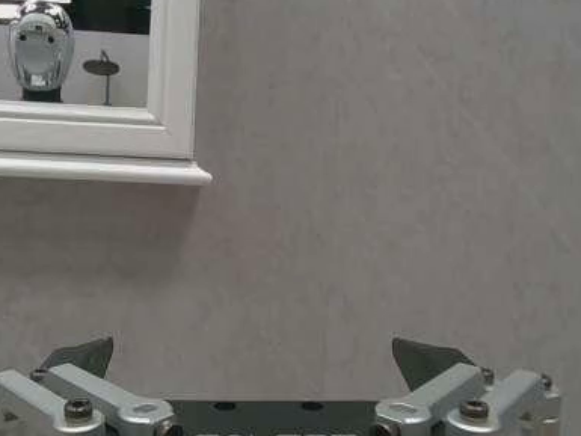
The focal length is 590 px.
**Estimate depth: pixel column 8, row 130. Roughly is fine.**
approx. 50 cm

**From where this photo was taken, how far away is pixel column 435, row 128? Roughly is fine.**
approx. 72 cm

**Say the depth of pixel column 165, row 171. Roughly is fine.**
approx. 54 cm

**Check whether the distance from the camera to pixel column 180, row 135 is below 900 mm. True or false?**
true

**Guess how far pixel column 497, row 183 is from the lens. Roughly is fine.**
approx. 75 cm

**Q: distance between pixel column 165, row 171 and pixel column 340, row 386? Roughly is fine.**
approx. 36 cm

